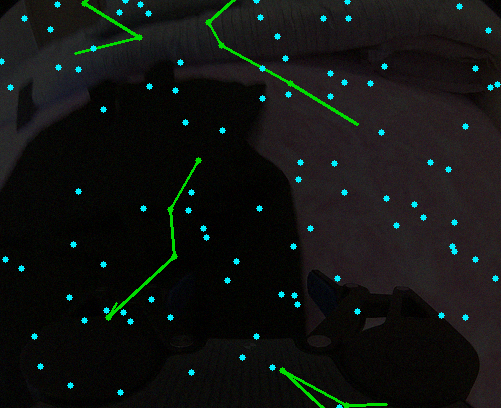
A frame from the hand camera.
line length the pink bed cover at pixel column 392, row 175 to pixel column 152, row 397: 27.4 centimetres.
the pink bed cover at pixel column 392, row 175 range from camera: 21.9 centimetres.
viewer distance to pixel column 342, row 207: 20.0 centimetres.
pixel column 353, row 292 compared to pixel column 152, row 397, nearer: Pixel column 152, row 397.
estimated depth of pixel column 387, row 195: 20.6 centimetres.
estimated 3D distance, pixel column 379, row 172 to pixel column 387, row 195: 3.1 centimetres.
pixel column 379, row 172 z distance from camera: 22.2 centimetres.
